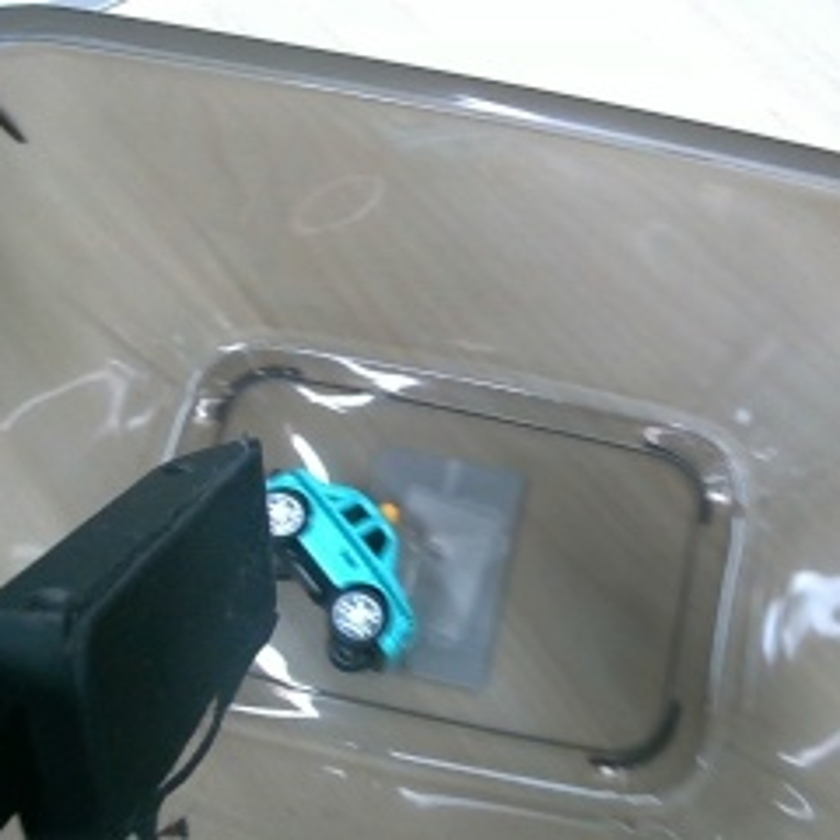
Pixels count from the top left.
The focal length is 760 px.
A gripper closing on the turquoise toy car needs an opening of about 2.8 cm.
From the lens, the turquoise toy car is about 21.2 cm away.
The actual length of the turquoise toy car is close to 6.0 cm.
